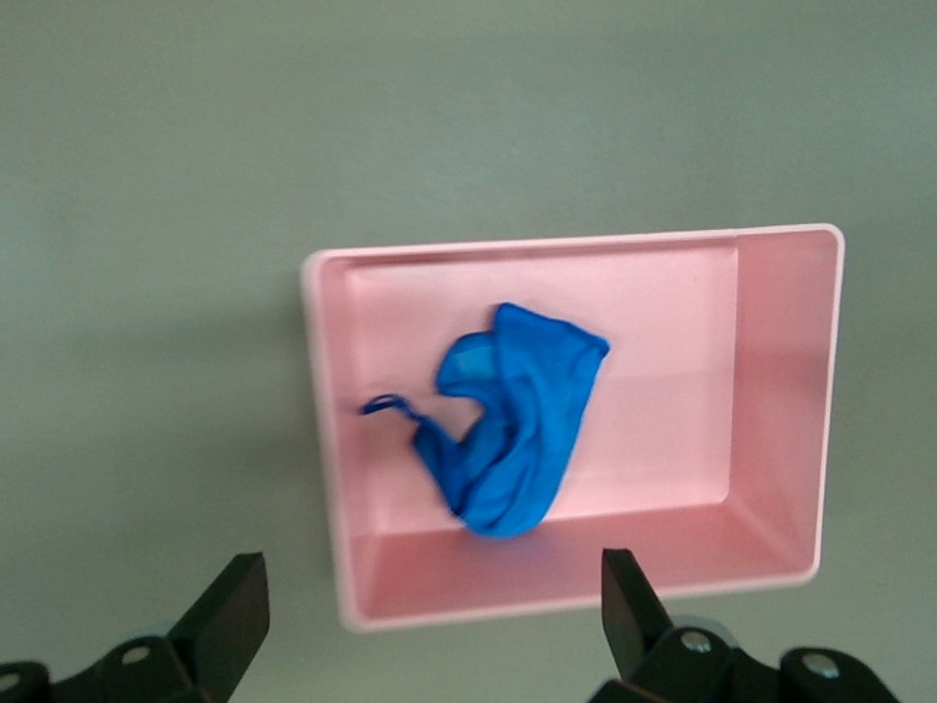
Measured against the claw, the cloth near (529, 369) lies right.
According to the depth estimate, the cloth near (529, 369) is 415mm from the camera.
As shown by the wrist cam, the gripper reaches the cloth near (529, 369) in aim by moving up.
